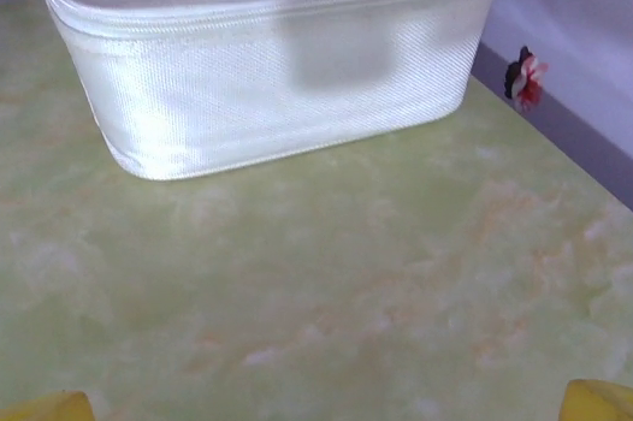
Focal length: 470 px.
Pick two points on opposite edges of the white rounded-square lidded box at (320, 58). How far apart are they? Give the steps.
Actual span ≈ 20.4 cm
Endpoints: (72, 58), (473, 58)
Span in the image = 473 - 72 = 401 px
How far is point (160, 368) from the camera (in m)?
0.19
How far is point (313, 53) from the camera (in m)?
0.22
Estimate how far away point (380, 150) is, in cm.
27.1
